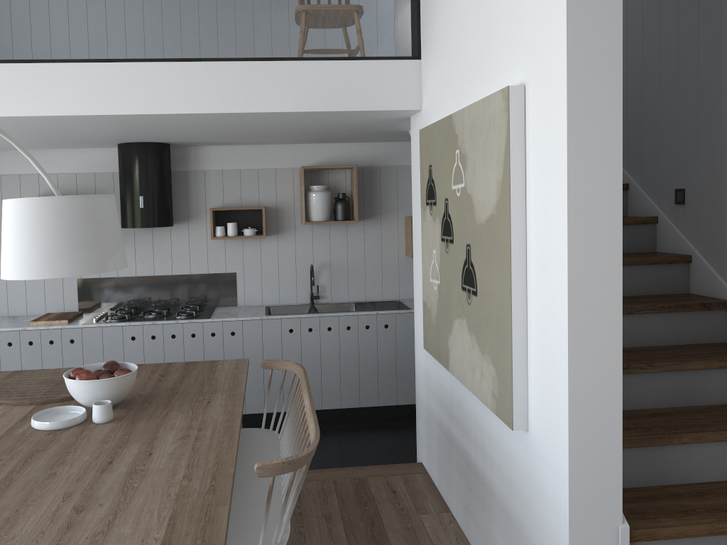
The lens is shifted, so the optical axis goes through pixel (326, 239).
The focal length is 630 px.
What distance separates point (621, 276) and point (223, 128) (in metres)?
2.95

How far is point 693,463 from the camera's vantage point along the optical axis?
7.55ft

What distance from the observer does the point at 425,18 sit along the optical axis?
3481 millimetres

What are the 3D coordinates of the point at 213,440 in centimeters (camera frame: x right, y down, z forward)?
(-43, 76, 236)

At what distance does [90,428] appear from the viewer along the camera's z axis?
8.31ft

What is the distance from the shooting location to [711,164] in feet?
9.80

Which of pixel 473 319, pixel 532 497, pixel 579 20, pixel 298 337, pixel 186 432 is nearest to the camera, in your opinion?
pixel 579 20

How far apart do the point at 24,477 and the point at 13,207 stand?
924mm

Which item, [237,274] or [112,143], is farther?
[237,274]

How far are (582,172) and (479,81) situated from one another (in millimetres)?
884

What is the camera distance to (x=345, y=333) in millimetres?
5007

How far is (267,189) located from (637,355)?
3.46 m

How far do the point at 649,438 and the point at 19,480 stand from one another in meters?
2.18

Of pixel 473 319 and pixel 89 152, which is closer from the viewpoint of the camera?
pixel 473 319

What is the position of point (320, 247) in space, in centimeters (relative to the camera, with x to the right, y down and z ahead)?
(-6, 7, 552)

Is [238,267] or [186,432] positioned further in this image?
[238,267]

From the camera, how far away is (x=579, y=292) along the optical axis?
191 centimetres

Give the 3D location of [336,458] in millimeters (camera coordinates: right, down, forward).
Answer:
(71, 1521, 4350)

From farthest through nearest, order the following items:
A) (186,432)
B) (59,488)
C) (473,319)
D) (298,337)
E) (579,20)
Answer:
(298,337), (473,319), (186,432), (59,488), (579,20)

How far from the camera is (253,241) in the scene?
17.9 ft

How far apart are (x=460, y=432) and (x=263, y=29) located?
7.99 feet

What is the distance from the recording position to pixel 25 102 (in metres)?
3.42

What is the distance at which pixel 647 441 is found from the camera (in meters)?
2.26
